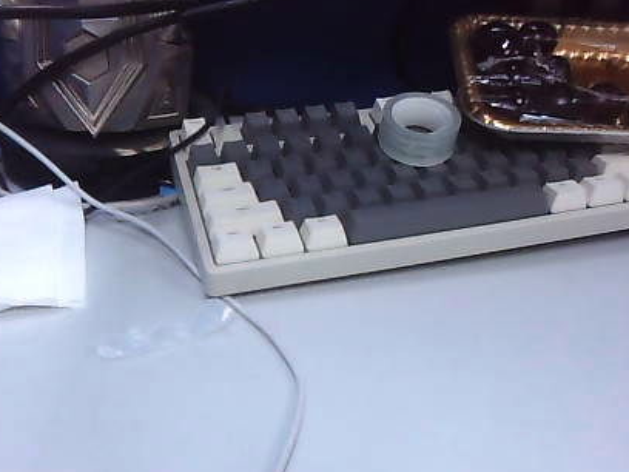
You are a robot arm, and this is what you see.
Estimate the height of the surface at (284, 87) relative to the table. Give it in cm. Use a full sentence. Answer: The surface at (284, 87) is 2.0cm above the table.
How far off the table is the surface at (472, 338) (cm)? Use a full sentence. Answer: Measured up from the table, the surface at (472, 338) is at 0.0cm.
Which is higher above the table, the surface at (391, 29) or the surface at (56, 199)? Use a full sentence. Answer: The one that's higher is the surface at (391, 29).
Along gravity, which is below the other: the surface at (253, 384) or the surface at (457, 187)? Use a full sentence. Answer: The one that's lower is the surface at (253, 384).
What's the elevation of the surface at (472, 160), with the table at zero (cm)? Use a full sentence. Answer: Relative to the table, the height of the surface at (472, 160) is 4.2cm.
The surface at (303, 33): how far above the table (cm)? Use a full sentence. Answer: Relative to the table, the height of the surface at (303, 33) is 5.9cm.
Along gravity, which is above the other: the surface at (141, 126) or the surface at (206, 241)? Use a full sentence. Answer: Of the surface at (141, 126) and the surface at (206, 241), the surface at (141, 126) is higher.
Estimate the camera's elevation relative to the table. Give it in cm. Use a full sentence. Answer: The lens's height over the table is 21.1cm.
